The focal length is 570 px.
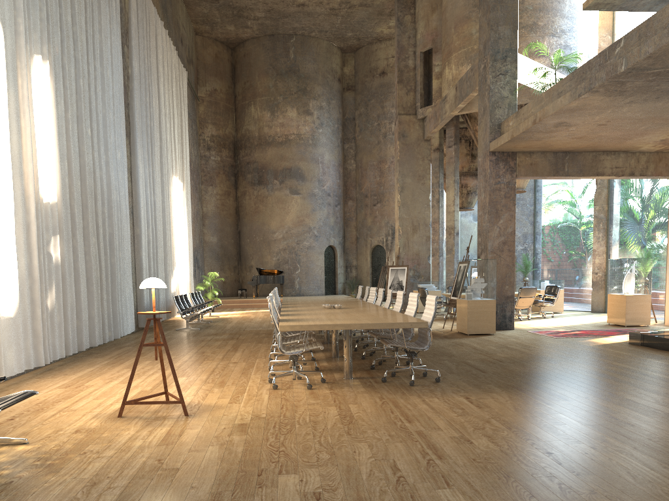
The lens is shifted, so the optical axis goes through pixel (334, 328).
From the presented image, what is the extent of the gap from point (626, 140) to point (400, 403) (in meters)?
8.93

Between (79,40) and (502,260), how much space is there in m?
9.10

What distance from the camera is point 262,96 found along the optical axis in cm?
2495

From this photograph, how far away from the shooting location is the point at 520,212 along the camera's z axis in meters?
19.0

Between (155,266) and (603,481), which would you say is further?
(155,266)

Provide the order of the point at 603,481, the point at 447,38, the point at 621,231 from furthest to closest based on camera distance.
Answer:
the point at 621,231, the point at 447,38, the point at 603,481

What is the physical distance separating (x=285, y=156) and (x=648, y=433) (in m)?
22.6

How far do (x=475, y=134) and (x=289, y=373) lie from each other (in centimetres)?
1288

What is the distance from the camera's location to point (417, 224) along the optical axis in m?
19.3

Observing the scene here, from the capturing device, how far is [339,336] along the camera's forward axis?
466 inches

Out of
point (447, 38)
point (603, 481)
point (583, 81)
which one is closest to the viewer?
point (603, 481)

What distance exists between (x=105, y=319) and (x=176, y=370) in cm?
355

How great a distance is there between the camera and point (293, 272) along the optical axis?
25488 mm

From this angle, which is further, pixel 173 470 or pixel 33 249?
pixel 33 249

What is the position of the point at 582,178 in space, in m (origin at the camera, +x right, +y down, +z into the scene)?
(5.49, -3.32, 12.71)

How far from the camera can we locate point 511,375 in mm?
7132

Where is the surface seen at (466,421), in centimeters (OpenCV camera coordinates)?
(114, 81, 498)

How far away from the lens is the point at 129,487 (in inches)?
139

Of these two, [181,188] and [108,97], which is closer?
[108,97]

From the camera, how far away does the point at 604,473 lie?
144 inches

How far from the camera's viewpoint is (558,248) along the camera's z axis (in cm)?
3521

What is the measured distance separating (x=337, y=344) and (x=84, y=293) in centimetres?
444

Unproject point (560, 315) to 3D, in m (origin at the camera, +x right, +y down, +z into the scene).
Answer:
(6.55, -0.37, 16.61)
